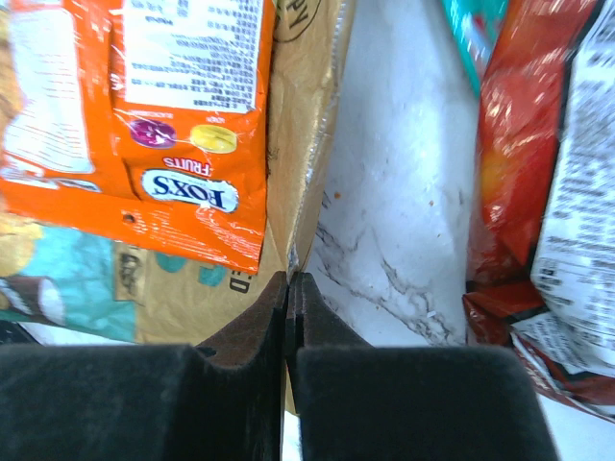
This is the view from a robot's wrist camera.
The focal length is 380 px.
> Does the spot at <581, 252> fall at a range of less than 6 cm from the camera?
nope
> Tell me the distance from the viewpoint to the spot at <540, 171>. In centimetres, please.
12.6 cm
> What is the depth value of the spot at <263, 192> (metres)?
0.166 m
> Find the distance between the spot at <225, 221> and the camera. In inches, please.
6.8 in
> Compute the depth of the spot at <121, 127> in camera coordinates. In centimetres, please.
15.0 cm
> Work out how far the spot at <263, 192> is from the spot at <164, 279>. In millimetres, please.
79 mm
